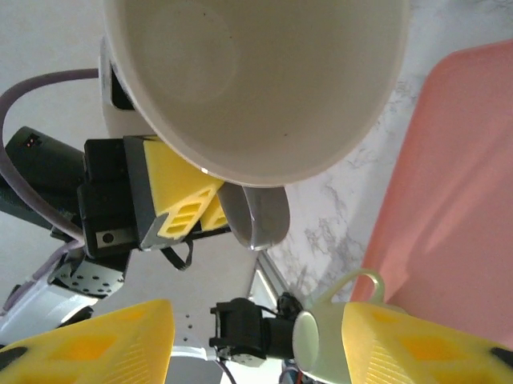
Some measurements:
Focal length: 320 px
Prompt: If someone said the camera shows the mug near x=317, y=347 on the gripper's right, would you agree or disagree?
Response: agree

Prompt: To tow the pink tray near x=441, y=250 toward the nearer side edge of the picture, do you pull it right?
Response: yes

